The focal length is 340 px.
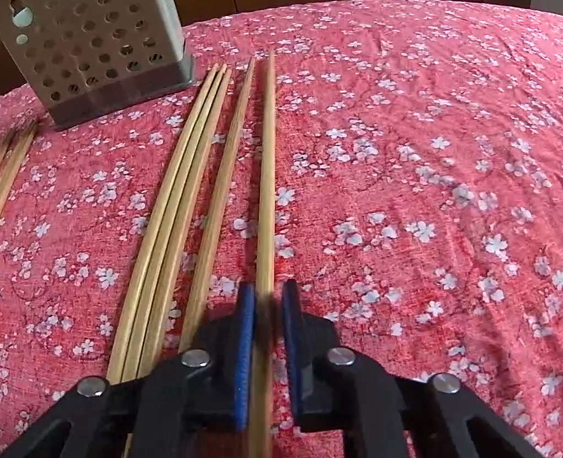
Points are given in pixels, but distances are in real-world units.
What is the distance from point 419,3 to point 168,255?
1.226ft

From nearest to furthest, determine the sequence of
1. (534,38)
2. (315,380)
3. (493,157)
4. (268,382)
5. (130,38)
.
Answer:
1. (315,380)
2. (268,382)
3. (493,157)
4. (130,38)
5. (534,38)

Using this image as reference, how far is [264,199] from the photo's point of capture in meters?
0.158

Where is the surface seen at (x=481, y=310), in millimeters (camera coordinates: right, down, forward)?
(80, 33, 117)

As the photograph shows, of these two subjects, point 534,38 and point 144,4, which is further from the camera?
point 534,38

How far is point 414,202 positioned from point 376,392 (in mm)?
105

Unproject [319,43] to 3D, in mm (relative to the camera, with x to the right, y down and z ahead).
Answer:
(33, -153, 253)

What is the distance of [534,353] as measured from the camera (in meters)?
0.102

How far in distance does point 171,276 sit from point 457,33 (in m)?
0.313

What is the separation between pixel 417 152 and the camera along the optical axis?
16.9cm

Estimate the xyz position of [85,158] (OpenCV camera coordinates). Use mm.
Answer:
(-135, -47, 204)

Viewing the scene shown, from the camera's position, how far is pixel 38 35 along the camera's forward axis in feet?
0.542

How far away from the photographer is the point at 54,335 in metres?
0.133

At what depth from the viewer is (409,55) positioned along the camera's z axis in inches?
9.12

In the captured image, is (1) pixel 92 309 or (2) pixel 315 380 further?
(1) pixel 92 309

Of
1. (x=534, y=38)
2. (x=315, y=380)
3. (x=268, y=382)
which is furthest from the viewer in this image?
(x=534, y=38)

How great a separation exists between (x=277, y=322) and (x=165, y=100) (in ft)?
0.619

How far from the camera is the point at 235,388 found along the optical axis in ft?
0.243

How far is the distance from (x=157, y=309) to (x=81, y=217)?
0.084m

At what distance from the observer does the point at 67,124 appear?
0.766 feet

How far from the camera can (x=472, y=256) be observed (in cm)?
13.1

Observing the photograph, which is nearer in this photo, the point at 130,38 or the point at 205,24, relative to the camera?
the point at 130,38

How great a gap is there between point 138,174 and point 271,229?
93 mm
